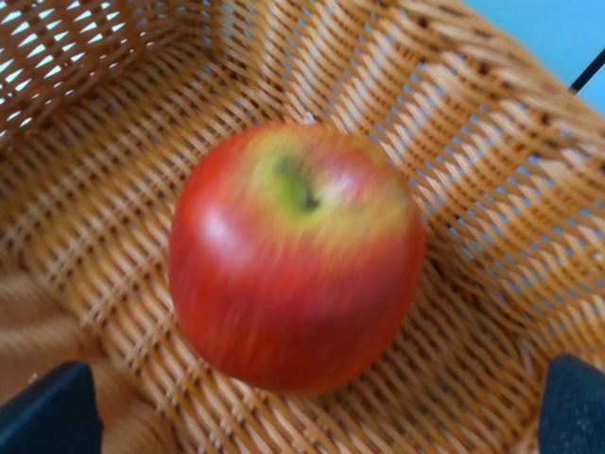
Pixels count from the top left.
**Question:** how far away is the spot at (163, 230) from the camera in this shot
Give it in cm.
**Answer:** 22 cm

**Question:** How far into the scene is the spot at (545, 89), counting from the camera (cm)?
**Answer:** 15 cm

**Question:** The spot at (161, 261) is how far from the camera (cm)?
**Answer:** 22 cm

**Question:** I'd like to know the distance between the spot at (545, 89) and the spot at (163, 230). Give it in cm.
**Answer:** 14 cm

